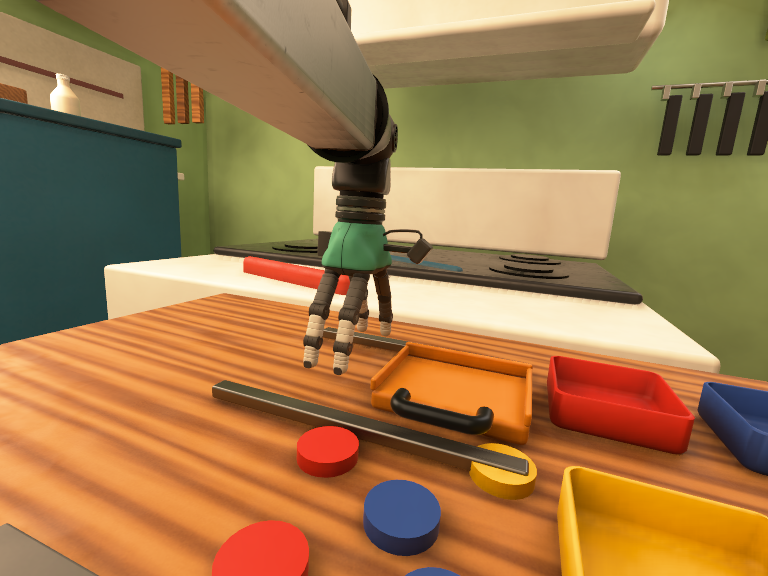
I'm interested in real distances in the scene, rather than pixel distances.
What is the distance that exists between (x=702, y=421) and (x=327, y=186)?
2.02 meters

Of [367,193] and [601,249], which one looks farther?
[601,249]

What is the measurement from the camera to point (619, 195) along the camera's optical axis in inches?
87.78

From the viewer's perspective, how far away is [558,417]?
387 millimetres

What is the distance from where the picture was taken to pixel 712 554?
0.792 ft

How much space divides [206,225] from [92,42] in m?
1.42

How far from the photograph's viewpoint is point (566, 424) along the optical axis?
0.38 m

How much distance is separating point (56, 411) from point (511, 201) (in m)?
1.82

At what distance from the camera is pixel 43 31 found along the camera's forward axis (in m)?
2.09

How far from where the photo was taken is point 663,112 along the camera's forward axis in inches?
82.39

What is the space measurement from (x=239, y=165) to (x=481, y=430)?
333.3cm

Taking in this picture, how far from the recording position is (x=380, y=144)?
1.213 ft

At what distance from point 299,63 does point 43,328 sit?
5.621ft

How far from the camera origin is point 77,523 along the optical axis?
0.24 meters

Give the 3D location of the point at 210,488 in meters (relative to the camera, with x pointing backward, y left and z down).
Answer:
(-0.281, 0.129, 0.149)

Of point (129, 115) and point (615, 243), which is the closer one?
point (615, 243)

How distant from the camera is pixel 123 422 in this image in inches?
14.05

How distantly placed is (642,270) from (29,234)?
2907mm

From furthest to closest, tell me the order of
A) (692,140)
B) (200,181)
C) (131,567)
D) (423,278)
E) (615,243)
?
(200,181), (615,243), (692,140), (423,278), (131,567)

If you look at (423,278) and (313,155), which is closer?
(423,278)

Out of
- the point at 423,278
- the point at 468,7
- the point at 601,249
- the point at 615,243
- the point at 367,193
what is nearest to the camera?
the point at 367,193

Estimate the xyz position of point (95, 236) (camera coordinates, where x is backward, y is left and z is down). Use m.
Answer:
(-1.493, 1.136, -0.203)

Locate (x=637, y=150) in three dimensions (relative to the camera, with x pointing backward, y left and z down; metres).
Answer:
(-2.163, -1.447, -0.785)
